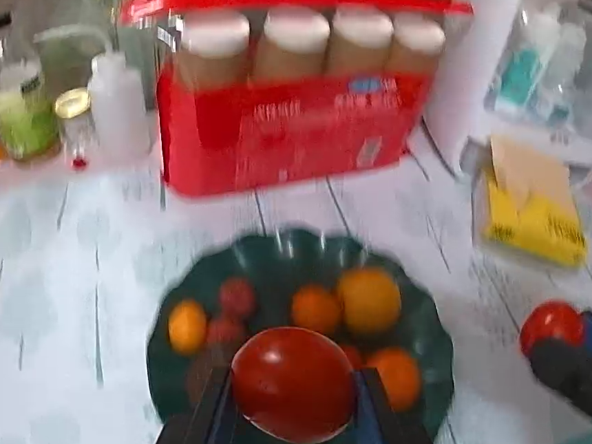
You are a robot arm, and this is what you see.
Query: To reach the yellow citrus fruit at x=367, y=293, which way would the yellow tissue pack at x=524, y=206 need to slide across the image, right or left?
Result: left
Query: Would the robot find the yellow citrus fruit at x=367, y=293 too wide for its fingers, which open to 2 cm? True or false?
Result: true
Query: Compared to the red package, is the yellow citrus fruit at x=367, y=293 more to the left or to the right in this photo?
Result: right
